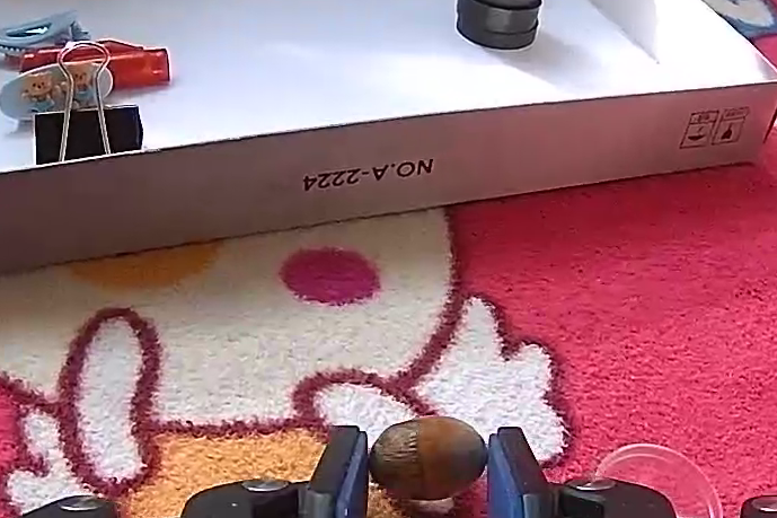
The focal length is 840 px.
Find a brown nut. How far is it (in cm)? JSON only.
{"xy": [427, 459], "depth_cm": 14.8}
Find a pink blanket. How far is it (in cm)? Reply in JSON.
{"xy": [663, 265], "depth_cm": 24.3}
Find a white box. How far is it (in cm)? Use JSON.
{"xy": [324, 186], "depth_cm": 22.4}
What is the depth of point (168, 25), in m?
0.312
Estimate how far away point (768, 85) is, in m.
0.266
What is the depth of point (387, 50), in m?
0.314
